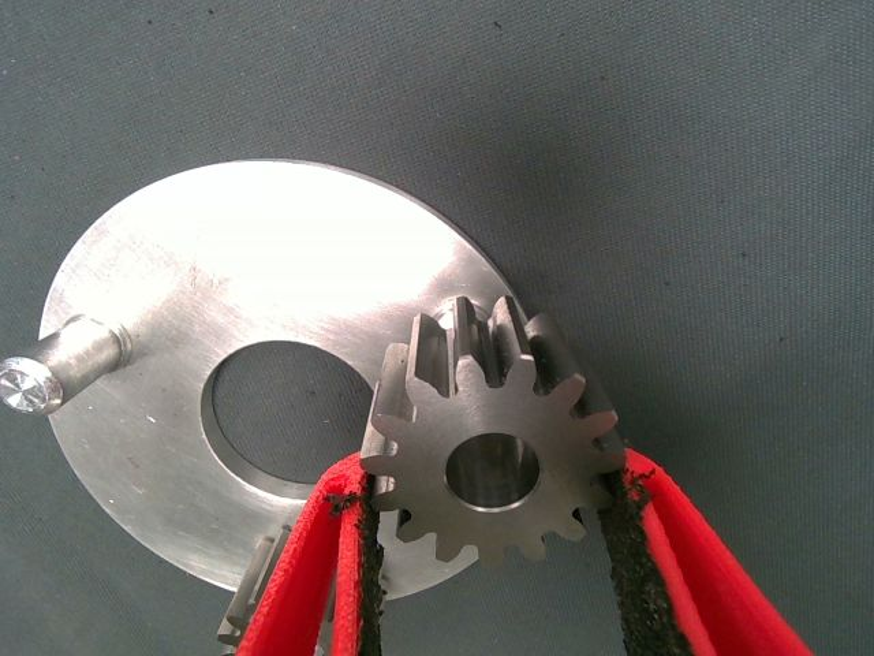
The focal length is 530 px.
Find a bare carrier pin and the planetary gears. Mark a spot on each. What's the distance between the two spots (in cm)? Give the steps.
Bare carrier pin: at (62, 366), depth ~ 11.3 cm
Planetary gears: at (492, 459), depth ~ 9.0 cm
Difference across the image ~ 9.2 cm
Depth difference = 11.3 - 9.0 = 2.3 cm
Straight-line distance = sqrt(difference across the image**2 + depth difference**2) = sqrt(9.2**2 + 2.3**2) = 9.5 cm
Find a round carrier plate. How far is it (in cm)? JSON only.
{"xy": [258, 328], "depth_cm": 12.9}
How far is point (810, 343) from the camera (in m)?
0.134
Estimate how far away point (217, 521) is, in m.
0.154
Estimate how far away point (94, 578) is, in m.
0.176
